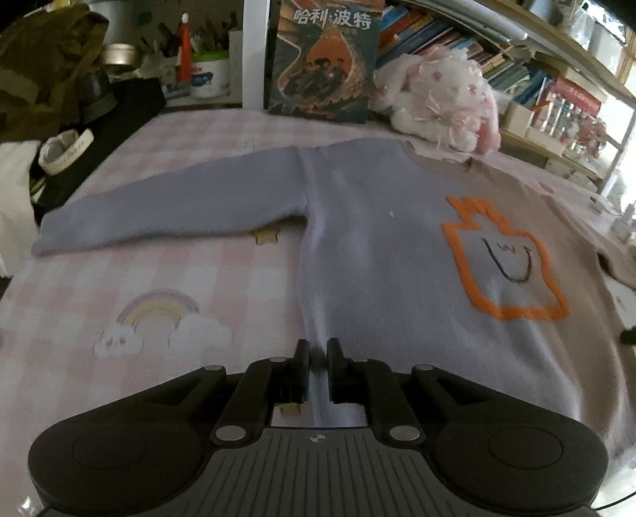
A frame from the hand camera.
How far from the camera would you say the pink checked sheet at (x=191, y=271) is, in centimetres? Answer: approximately 21.4 centimetres
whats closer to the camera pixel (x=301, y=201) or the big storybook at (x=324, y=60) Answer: pixel (x=301, y=201)
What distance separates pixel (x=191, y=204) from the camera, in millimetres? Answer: approximately 249 millimetres
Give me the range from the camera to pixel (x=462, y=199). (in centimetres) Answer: approximately 31.3 centimetres
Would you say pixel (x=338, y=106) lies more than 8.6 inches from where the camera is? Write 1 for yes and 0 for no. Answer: 1
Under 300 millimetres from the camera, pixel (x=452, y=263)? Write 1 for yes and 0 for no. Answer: 1
